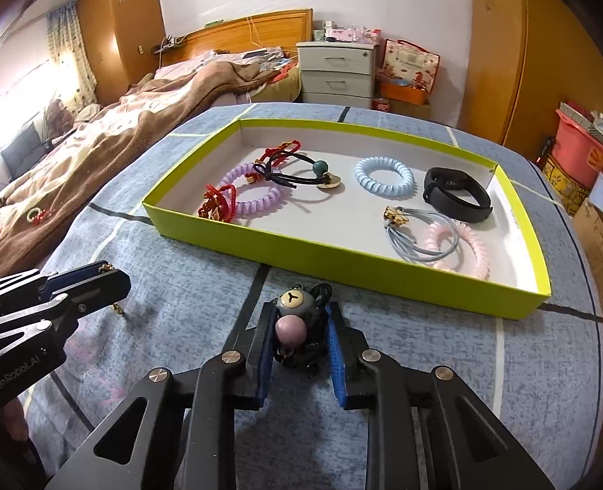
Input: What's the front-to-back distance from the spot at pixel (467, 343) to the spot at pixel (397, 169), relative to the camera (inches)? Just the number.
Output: 3.7
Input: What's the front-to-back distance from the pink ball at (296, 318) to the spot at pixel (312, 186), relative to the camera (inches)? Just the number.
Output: 3.5
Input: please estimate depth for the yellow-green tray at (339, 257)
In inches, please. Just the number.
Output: 4.5
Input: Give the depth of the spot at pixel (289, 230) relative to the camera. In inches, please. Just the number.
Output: 6.4
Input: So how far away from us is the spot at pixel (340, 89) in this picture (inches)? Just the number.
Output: 42.6
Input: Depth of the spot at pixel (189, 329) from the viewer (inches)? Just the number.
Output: 4.7
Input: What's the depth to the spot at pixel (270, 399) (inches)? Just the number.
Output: 3.8
